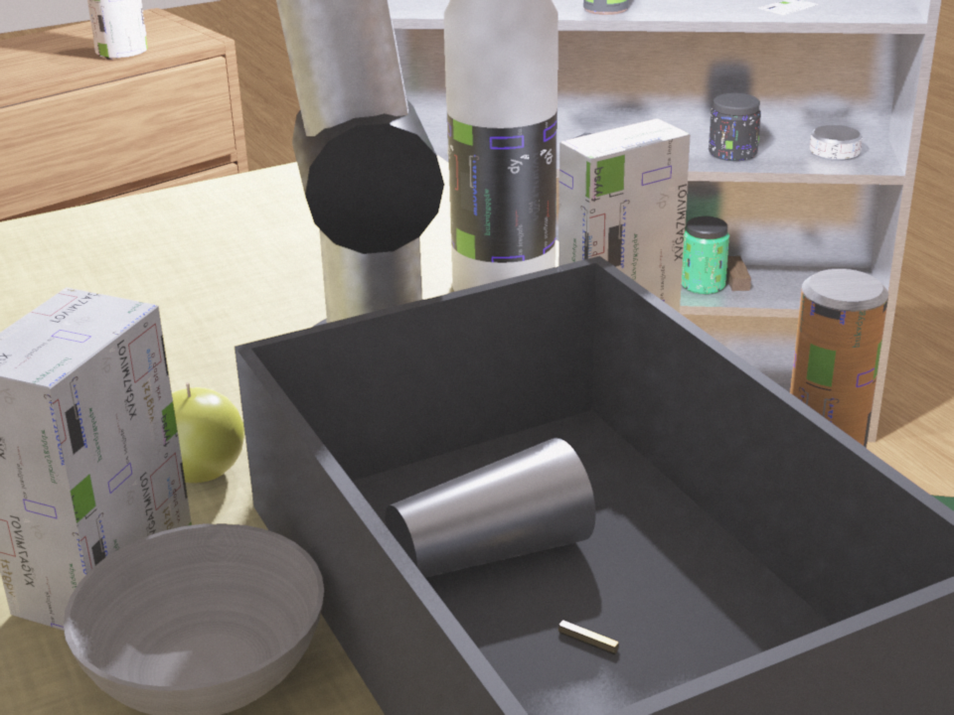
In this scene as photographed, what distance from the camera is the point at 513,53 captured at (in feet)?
3.377

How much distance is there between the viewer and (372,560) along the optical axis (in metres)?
0.683

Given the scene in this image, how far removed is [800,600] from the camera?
80.2cm

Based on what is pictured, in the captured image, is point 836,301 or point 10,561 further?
point 836,301

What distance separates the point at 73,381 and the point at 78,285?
0.488 metres

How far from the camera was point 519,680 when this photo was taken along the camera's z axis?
748mm

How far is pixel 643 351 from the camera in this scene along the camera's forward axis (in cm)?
90.0

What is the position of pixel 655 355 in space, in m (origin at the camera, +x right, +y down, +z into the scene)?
(0.115, -0.002, 0.887)

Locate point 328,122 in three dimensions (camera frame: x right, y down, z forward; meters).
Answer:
(-0.097, -0.153, 0.895)

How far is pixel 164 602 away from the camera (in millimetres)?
790

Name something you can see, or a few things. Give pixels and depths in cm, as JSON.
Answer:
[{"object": "bowl", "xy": [195, 618], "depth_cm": 79.2}, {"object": "box", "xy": [82, 445], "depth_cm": 73.7}]

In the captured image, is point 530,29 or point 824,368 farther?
point 530,29

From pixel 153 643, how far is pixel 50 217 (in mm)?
649

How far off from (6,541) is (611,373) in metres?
0.407

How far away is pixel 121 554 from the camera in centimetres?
77.6

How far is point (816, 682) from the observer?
608 millimetres

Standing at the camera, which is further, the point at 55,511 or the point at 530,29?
the point at 530,29

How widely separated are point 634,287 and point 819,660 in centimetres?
34.8
